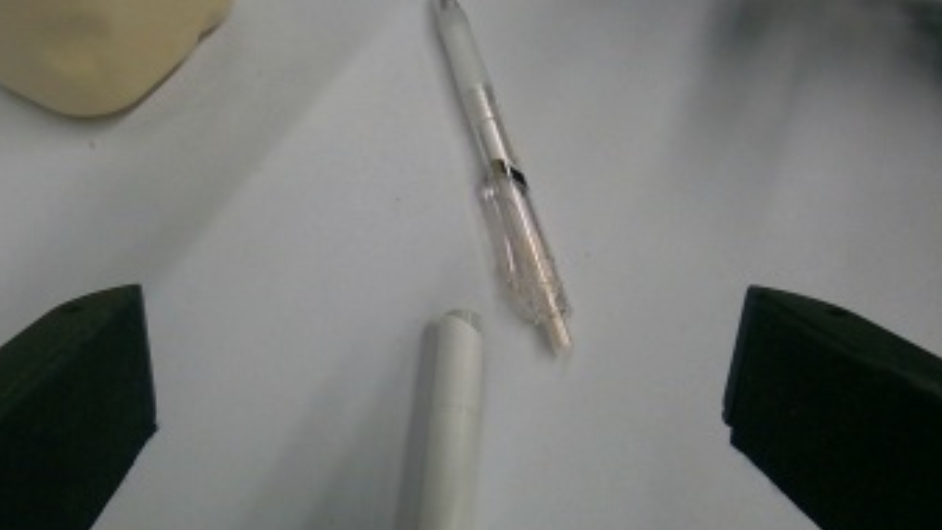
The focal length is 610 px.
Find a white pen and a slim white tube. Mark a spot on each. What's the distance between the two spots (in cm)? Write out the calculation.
White pen: pixel (516, 238), depth ≈ 19.2 cm
Slim white tube: pixel (455, 400), depth ≈ 16.0 cm
Offset in the image plane ≈ 5.0 cm
Depth offset = 19.2 - 16.0 = 3.2 cm
Total distance = √(offset in the image plane² + depth offset²) = √(5.0² + 3.2²) = 5.9 cm
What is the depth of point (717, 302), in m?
0.205
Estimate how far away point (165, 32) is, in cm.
17.9
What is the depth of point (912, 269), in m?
0.229
